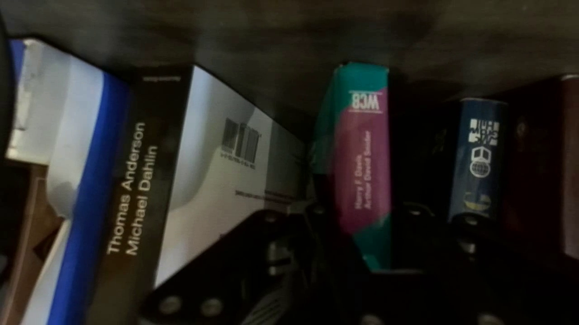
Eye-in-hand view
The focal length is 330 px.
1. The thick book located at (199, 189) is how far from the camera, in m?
The thick book located at (199, 189) sits about 0.158 meters away.
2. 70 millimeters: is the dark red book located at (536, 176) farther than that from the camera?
Yes
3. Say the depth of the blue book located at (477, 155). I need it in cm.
Somewhere near 15.4 centimeters.
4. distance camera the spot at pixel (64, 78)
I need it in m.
Looks like 0.146 meters.
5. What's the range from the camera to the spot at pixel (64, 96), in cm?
14.6 centimeters from the camera.
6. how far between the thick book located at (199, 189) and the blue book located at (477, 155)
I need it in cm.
Roughly 13.1 centimeters in a straight line.
